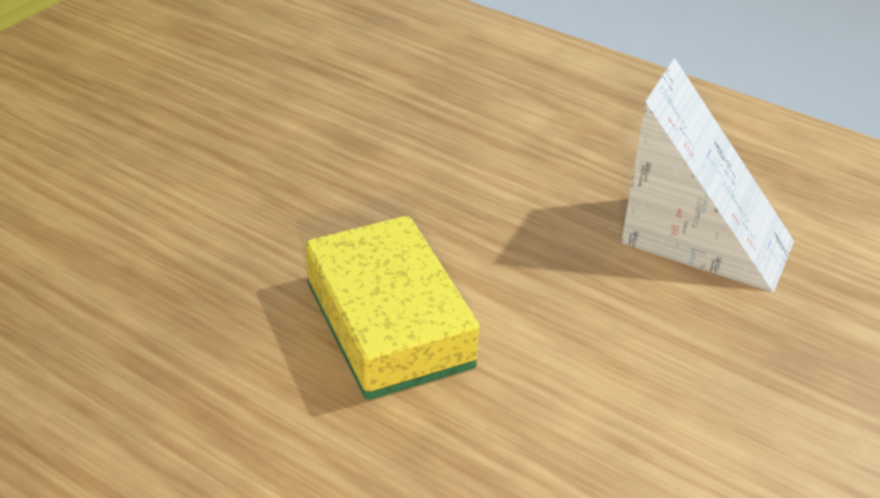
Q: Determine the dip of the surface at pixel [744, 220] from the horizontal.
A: 48°
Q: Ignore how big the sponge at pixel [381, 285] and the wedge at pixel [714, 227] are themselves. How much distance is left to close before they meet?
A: 0.129 m
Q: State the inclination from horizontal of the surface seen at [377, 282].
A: 0°
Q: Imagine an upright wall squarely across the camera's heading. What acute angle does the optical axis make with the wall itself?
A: 49°
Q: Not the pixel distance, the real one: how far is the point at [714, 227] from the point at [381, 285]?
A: 0.204 m
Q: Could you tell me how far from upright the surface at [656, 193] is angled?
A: 0°
